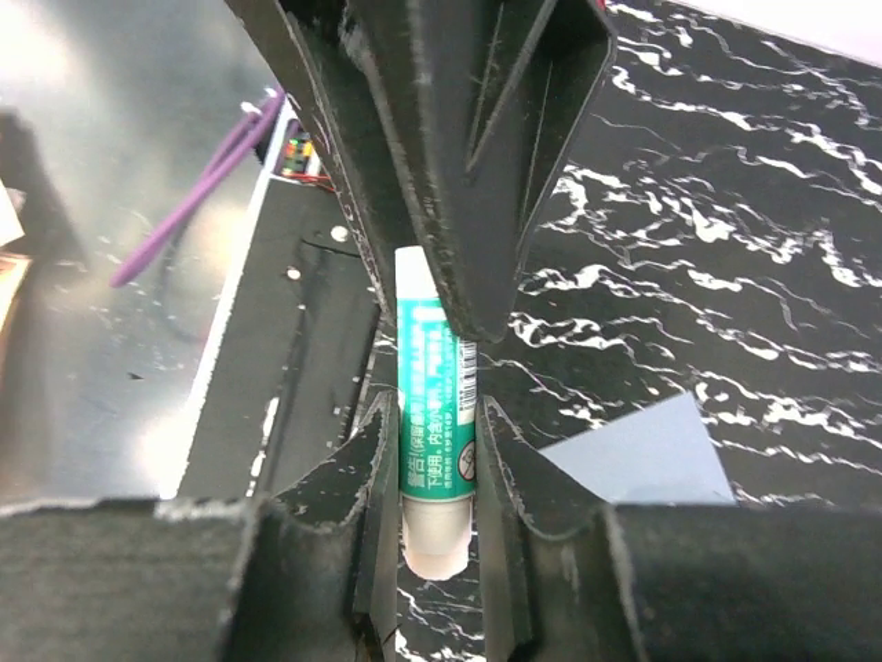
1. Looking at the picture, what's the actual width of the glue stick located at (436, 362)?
1.7 cm
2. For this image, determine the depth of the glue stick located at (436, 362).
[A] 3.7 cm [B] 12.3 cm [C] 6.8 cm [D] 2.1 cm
[B] 12.3 cm
